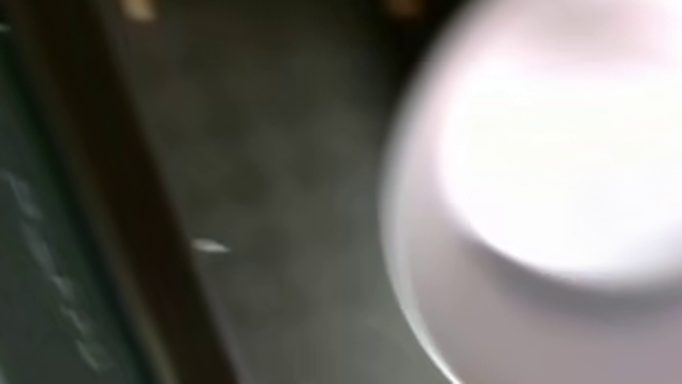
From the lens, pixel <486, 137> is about 18.0 cm away.
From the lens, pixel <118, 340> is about 18.9 cm away.
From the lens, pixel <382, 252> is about 19.3 cm away.
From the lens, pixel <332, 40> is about 17.7 cm away.
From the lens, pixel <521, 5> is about 17.0 cm away.
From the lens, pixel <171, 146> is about 18.9 cm away.
